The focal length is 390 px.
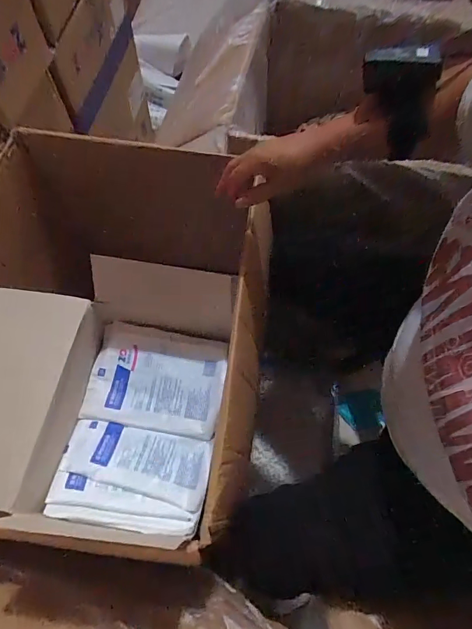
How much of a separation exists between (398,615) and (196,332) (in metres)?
0.439

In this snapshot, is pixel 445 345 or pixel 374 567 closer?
pixel 445 345

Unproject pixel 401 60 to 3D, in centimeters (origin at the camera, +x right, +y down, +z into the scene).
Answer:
(16.5, -25.4, 38.8)

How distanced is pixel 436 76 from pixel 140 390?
0.510 meters

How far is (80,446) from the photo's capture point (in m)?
0.509

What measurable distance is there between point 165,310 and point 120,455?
0.208 m

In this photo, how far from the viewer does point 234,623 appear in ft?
1.462

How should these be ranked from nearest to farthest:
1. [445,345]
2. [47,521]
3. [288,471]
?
[445,345] < [47,521] < [288,471]

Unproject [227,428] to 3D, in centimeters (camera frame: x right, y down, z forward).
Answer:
(-1.0, 13.7, 46.5)

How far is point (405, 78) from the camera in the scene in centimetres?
39.4

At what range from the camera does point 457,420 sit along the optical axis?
0.289m

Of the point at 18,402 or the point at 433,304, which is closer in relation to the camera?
the point at 433,304

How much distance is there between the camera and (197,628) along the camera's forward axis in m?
0.438

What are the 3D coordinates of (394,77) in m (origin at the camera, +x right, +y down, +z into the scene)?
(0.161, -0.241, 0.393)

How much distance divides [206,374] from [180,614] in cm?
28.5

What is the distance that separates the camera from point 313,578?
0.529m

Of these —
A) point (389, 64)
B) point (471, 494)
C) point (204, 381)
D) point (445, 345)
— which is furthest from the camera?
point (204, 381)

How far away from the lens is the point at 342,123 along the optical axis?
1.394ft

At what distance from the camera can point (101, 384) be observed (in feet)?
1.803

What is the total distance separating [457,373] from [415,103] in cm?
28.6

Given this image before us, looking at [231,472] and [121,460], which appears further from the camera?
[121,460]

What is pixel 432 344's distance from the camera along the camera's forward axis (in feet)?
1.071

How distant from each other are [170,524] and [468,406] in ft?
1.209
